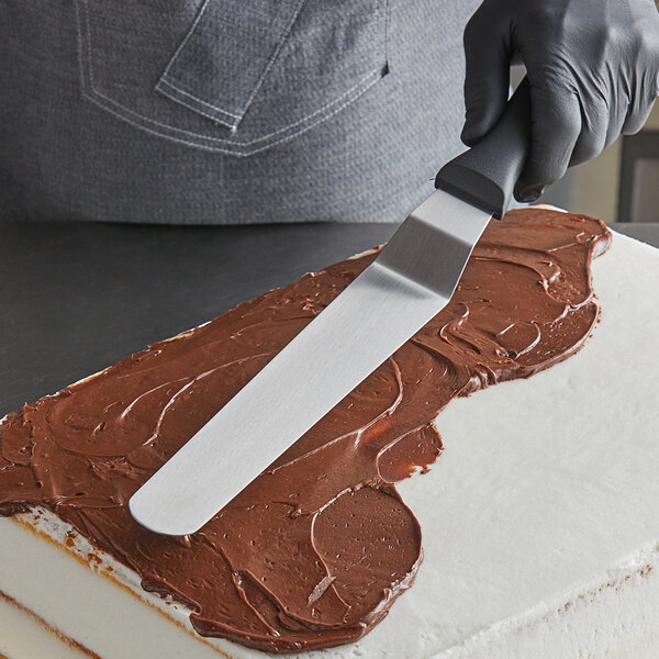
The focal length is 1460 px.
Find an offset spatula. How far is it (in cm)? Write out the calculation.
Location: (344, 335)
Endpoints: (156, 529), (528, 95)
Size in pixels = √((528 − 156)² + (529 − 95)²) = 572 px
Actual size ≈ 26.6 cm
Distance = focal length × actual size / size in pixels = 1460 × 26.6 / 572 = 67.9 cm
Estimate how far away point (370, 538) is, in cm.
61.0
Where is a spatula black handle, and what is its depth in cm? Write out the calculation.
Location: (493, 159)
Endpoints: (467, 201), (529, 88)
Size in pixels = √((529 − 467)² + (201 − 88)²) = 129 px
Actual size ≈ 6.4 cm
Distance = focal length × actual size / size in pixels = 1460 × 6.4 / 129 = 72.4 cm
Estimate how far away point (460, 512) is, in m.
0.62
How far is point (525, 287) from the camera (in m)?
0.75
